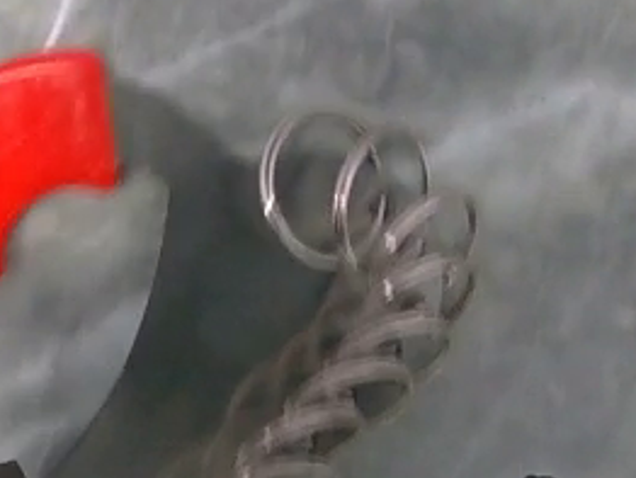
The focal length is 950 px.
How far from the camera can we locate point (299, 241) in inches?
6.06

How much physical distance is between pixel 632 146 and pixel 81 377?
0.320 feet

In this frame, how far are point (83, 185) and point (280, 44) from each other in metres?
0.036

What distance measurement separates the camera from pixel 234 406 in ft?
0.522

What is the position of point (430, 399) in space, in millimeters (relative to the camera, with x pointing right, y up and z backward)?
(20, -28, -165)

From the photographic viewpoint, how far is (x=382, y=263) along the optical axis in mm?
156

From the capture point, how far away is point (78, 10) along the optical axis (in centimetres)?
14.0

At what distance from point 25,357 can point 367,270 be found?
0.187 ft

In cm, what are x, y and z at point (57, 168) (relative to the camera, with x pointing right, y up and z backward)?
(-3.8, 1.0, -13.9)

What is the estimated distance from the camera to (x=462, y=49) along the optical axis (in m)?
0.150

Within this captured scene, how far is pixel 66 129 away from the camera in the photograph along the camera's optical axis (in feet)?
0.449

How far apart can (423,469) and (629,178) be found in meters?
0.061

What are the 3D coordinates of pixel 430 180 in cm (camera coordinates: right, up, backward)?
(1.8, 0.9, -15.5)

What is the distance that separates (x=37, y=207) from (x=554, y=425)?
97 mm

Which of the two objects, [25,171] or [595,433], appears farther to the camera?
[595,433]

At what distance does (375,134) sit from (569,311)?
47 mm

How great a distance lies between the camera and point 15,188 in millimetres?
139

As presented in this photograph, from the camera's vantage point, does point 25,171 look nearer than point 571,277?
Yes

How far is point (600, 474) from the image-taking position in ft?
0.573

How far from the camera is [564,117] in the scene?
0.511 ft
